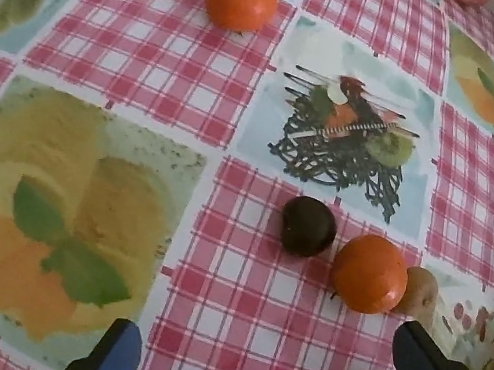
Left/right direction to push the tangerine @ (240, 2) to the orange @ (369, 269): right.
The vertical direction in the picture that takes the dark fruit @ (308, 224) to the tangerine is up.
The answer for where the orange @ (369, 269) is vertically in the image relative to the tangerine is down.
